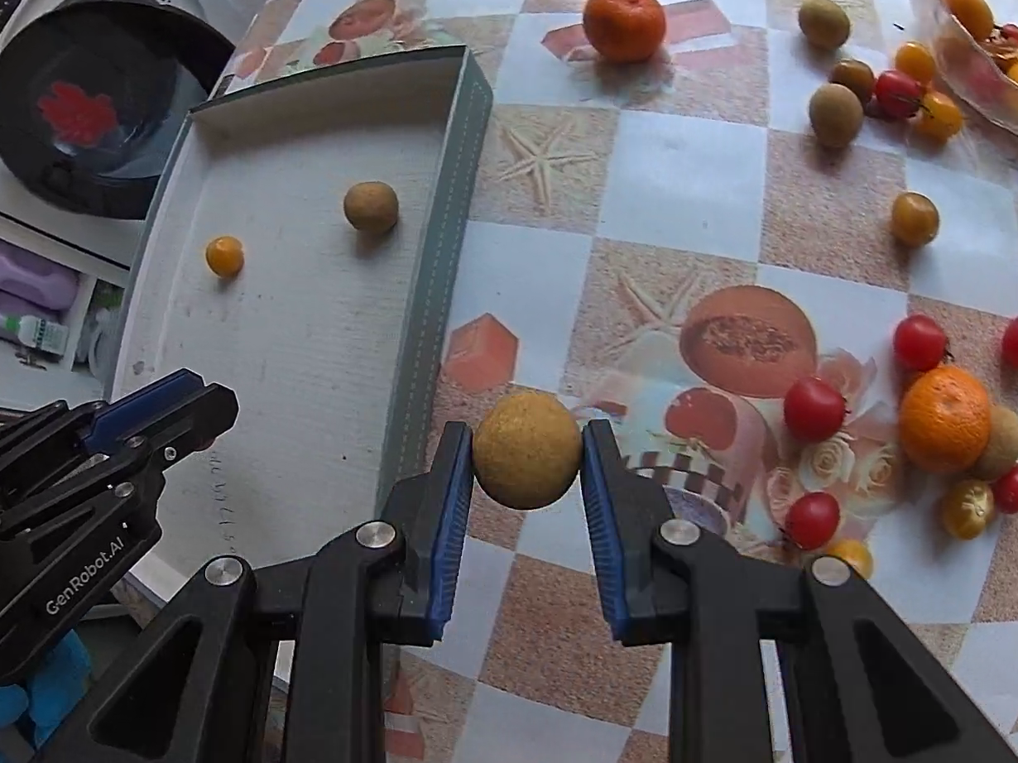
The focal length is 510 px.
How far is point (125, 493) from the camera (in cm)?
10.1
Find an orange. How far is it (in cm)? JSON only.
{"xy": [945, 419], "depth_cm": 11.9}
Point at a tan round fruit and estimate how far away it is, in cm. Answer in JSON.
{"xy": [526, 449], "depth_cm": 10.7}
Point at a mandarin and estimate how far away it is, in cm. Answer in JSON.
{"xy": [625, 23], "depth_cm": 19.2}
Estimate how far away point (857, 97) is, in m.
0.172
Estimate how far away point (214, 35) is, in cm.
46.1
